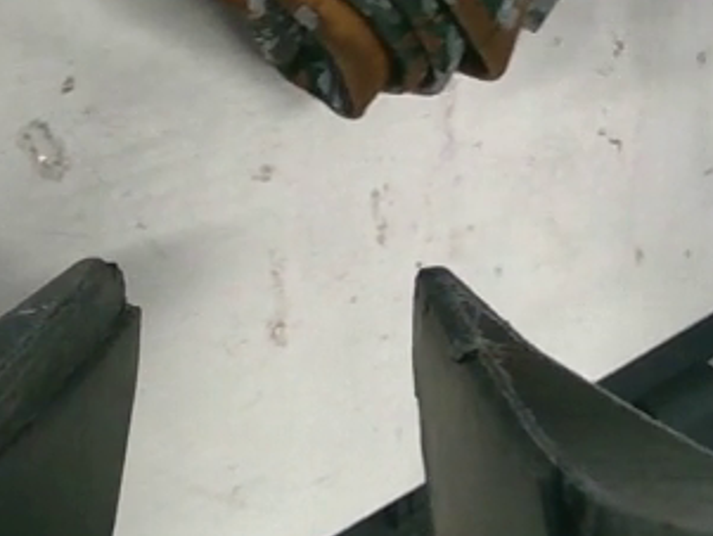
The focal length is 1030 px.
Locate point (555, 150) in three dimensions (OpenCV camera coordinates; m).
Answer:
(0.056, -0.033, 0.292)

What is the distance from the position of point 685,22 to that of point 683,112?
30mm

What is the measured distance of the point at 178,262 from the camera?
203mm

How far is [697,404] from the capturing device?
0.393 meters

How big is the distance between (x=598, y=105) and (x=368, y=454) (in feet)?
0.406

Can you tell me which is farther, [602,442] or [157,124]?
[157,124]

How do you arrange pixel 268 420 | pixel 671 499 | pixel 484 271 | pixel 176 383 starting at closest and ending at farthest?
pixel 671 499 < pixel 176 383 < pixel 268 420 < pixel 484 271

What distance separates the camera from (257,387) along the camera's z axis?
227mm

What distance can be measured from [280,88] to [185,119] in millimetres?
25

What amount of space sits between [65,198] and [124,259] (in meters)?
0.018

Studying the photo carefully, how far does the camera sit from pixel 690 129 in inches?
13.71

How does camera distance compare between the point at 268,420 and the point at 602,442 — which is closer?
the point at 602,442

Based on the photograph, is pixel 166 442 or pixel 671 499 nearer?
pixel 671 499

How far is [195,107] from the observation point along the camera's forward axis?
0.644 feet

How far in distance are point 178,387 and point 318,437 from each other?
47 millimetres

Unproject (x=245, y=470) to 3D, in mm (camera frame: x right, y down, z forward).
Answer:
(-25, 44, 230)

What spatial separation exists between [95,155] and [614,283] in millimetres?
199

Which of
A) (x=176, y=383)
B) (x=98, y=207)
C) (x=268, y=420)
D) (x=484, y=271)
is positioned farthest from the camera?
(x=484, y=271)

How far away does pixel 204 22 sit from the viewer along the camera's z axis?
19.3cm

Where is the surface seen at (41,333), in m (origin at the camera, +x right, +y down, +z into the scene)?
(-0.034, 0.007, 0.110)

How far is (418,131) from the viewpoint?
24.6 centimetres

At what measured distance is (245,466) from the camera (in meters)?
0.230

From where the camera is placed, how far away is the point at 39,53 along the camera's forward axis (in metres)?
0.170
